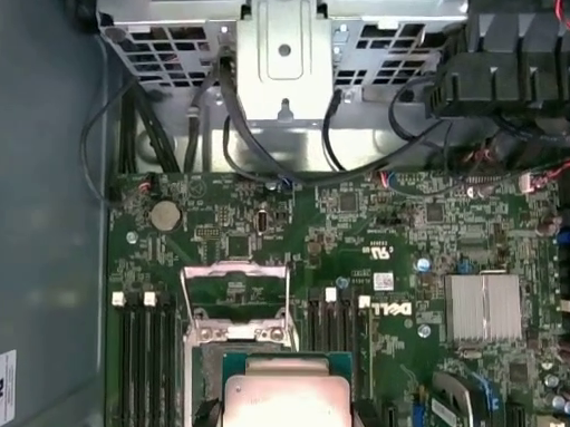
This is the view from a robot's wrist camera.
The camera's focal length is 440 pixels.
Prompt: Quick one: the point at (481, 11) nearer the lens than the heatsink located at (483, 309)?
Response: yep

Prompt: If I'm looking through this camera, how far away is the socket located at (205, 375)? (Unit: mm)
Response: 283

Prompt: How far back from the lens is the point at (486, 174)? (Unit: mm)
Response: 304

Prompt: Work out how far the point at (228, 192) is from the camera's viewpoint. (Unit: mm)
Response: 301

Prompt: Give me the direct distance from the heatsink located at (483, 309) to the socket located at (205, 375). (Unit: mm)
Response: 184

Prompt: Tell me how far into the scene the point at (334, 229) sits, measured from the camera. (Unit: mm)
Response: 300

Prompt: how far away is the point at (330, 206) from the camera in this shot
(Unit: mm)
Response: 302

